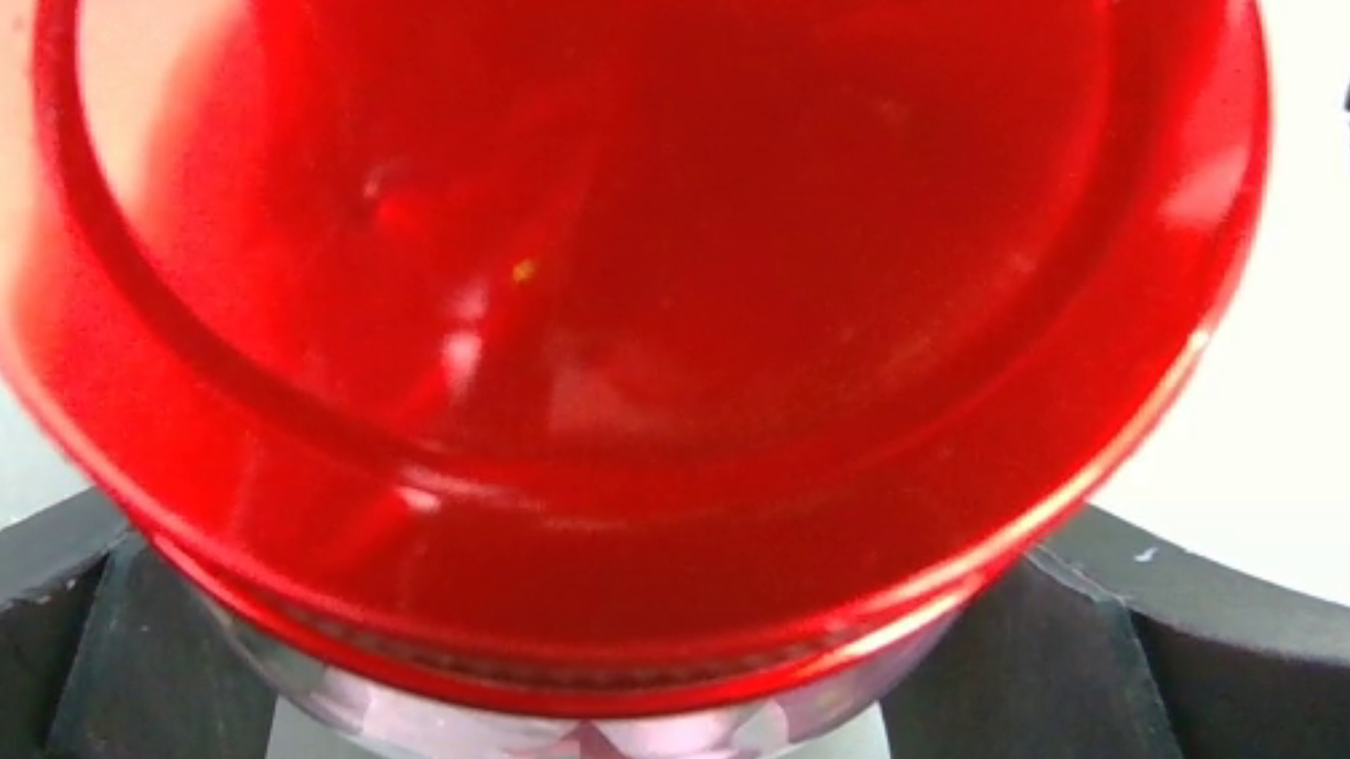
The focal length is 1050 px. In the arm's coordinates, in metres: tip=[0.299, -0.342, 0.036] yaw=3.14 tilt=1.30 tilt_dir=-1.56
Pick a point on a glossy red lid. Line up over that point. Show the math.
Glossy red lid: at (584, 140)
Where the gripper would land: (576, 405)
Error right in the picture ≈ 0.007 m
Error up in the picture ≈ -0.017 m (as if seen from straight overhead; perspective puts the point's pixel above the landing spot)
Picture right, in the arm's axes = (cos(yaw), sin(yaw)) = (cos(3.14), sin(3.14)) = (-1.000, 0.002)
Picture up, in the arm's axes = (-sin(yaw), cos(yaw)) = (-0.002, -1.000)
Move = error right × picture right + error up × picture up = 0.007 × (-1.000, 0.002) + (-0.017) × (-0.002, -1.000) = (-0.007, 0.017) m
Goal = tip + move = (0.299, -0.342) + (-0.007, 0.017) = (0.292, -0.325) m
Distance to move = √((-0.007)² + 0.017²) = 0.018 m
Lined up before moving (within 0.02 m)? 0.018 < 0.02, so yes
